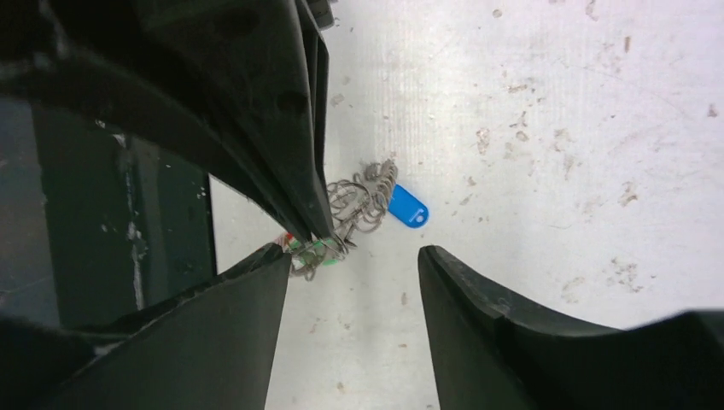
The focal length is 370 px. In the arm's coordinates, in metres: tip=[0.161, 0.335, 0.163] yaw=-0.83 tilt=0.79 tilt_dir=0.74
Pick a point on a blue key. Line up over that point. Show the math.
Blue key: pixel (406, 207)
Where the gripper would land: (354, 210)
Gap right in the picture ≈ 0.042 m
Gap up in the picture ≈ 0.003 m
Picture right, in the arm's axes = (cos(yaw), sin(yaw)) = (cos(-0.83), sin(-0.83)) = (0.675, -0.738)
Picture up, in the arm's axes = (-sin(yaw), cos(yaw)) = (0.738, 0.675)
Move = gap right × picture right + gap up × picture up = 0.042 × (0.675, -0.738) + 0.003 × (0.738, 0.675) = (0.031, -0.029) m
Target = tip + move = (0.161, 0.335) + (0.031, -0.029) = (0.192, 0.306) m
Length of the move = √(0.031² + (-0.029)²) = 0.042 m
Lined up to begin with (within 0.02 m)? 0.042 ≥ 0.02, so no
